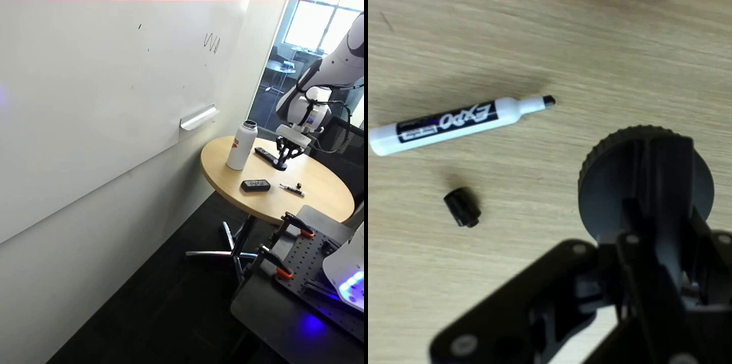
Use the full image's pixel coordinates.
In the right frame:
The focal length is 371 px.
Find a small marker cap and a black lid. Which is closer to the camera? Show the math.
Small marker cap: pixel (462, 206), depth ≈ 26.7 cm
Black lid: pixel (605, 187), depth ≈ 16.8 cm
Comparison: 16.8 < 26.7
Closer: black lid
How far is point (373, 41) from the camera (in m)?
0.23
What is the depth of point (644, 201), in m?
0.15
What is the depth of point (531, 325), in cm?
9.2
